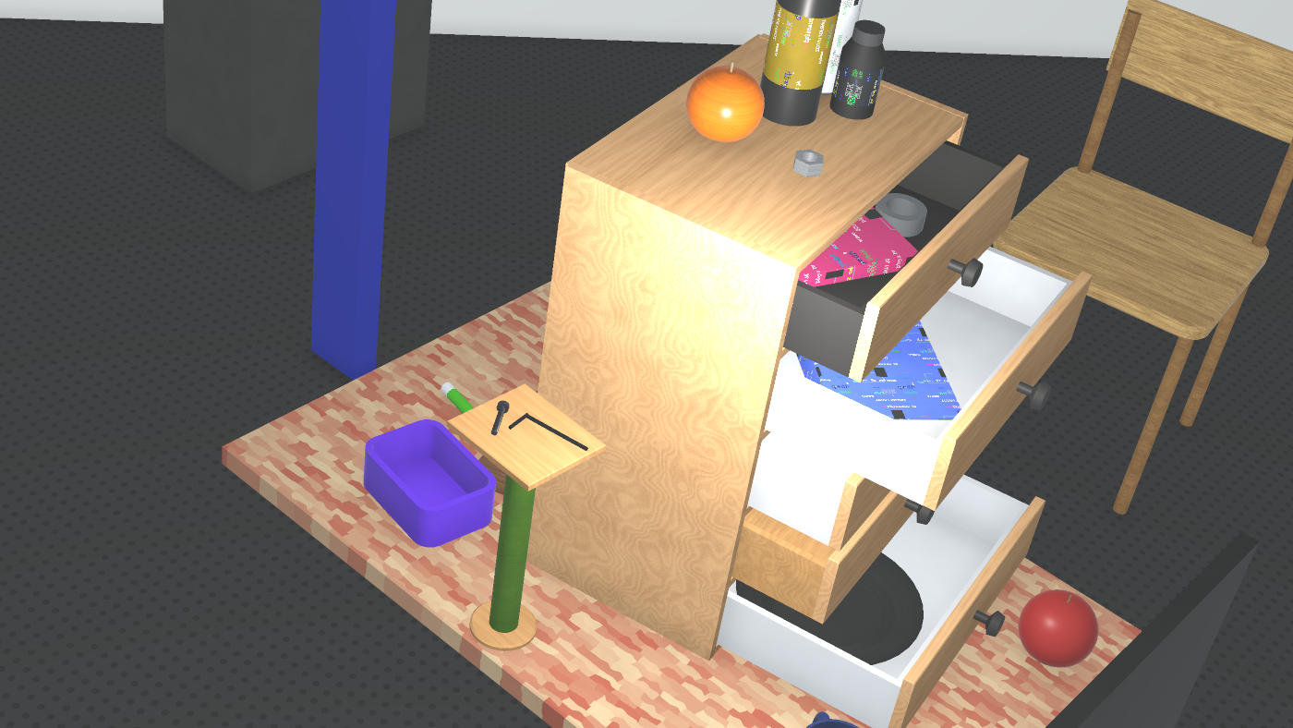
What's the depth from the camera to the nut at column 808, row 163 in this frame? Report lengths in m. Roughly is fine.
1.7m
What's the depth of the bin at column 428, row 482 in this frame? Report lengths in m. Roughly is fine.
2.0m
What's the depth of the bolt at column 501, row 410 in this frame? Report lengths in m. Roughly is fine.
1.7m
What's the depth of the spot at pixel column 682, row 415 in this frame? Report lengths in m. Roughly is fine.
1.7m
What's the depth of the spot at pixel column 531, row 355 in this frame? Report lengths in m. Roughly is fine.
2.2m
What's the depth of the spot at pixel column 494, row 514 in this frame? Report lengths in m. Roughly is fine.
2.0m
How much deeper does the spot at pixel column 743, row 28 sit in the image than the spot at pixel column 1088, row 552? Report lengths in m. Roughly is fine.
1.5m
